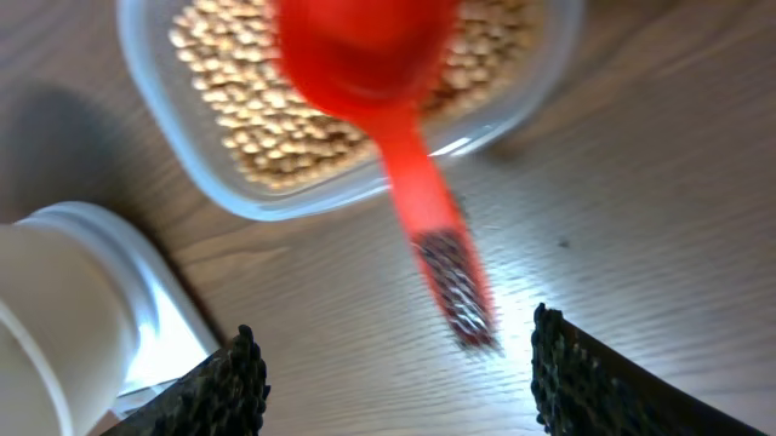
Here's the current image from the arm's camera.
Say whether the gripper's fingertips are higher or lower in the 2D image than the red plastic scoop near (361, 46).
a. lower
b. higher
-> a.
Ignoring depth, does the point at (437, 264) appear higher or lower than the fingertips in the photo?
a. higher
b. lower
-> a.
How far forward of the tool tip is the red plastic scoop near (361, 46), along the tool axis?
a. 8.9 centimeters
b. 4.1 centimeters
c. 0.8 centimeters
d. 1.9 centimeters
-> a.
